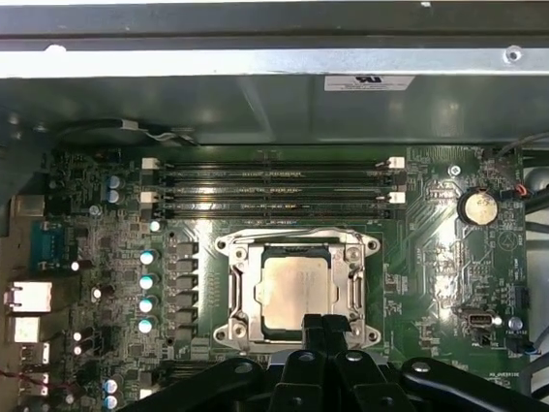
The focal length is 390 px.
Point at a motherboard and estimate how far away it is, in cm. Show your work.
Location: (179, 259)
Edge pixels: (11, 283), (524, 261)
Span in the image = √((524 - 11)² + (283 - 261)²) = 513 px
True span ≈ 30.8 cm
Distance = focal length · true span / span in the image = 390 · 30.8 / 513 = 23.4 cm
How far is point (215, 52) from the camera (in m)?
0.10
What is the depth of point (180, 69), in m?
0.10
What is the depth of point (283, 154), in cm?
24.7
